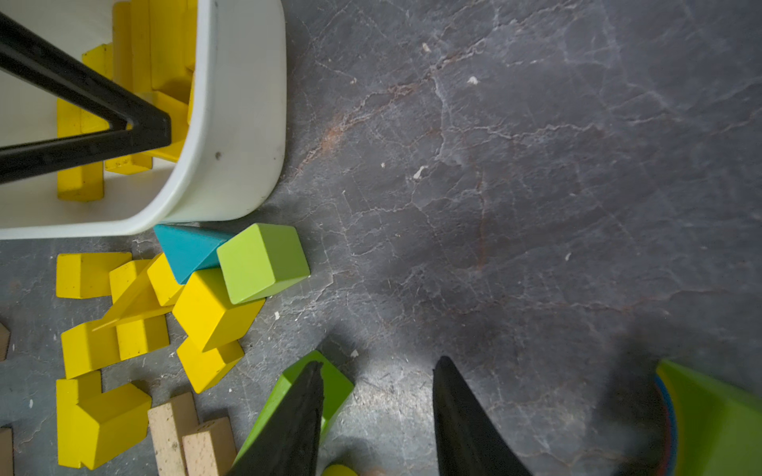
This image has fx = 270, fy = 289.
How far up or down in the gripper frame must the TCP shift to be aligned with the blue block at (x=189, y=243)? -> Up by 0.016 metres
how much left or right till im lined up with the blue block at (x=189, y=243) -> Left by 0.103 metres
Could you work out the full three-part move from my fingertips to the green cube at (x=263, y=261)? -> Left by 0.055 metres; up by 0.018 metres; forward by 0.046 metres
The blue block at (x=189, y=243): how far in front of the fingers, along the direction the hand points? -> 0.065 metres
